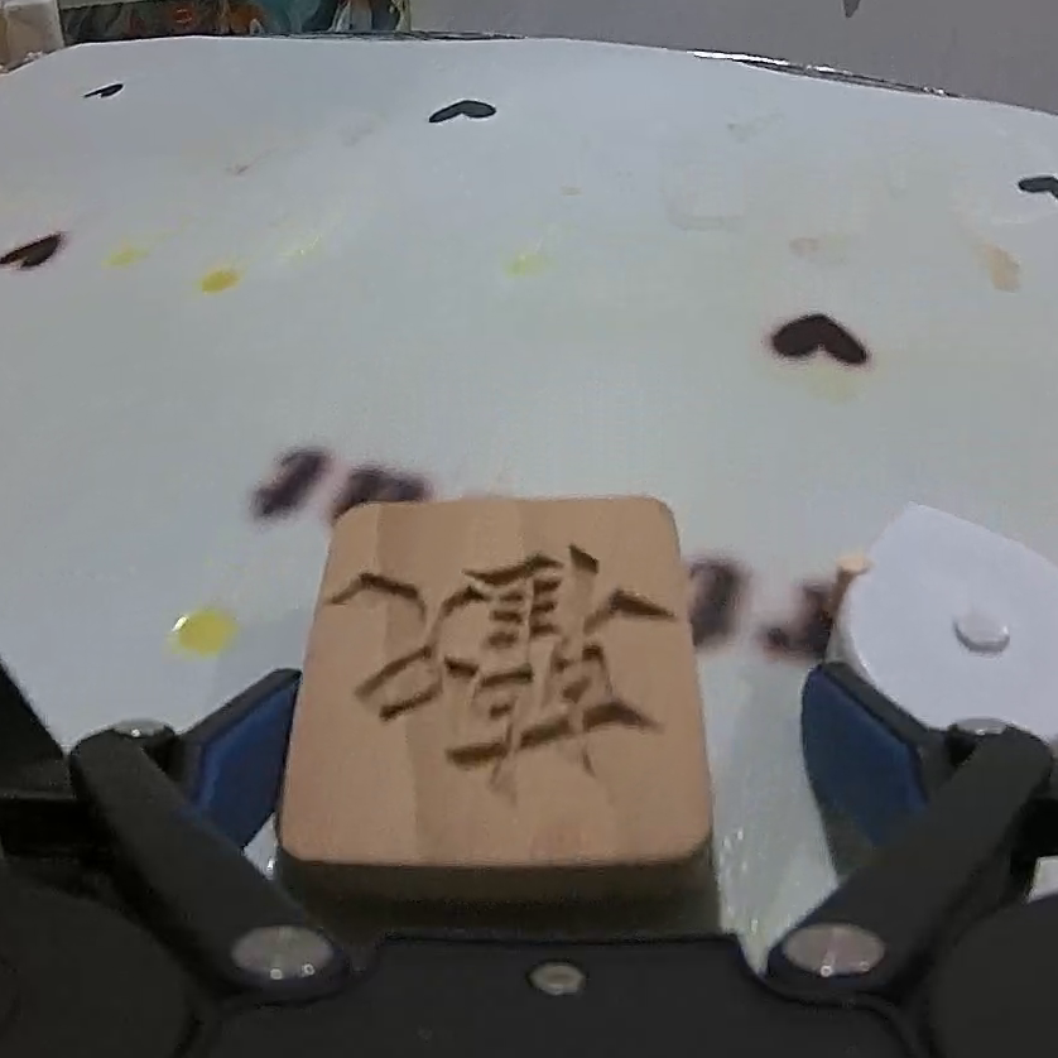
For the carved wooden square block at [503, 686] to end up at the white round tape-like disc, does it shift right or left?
right
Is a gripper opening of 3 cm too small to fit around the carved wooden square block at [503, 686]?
yes
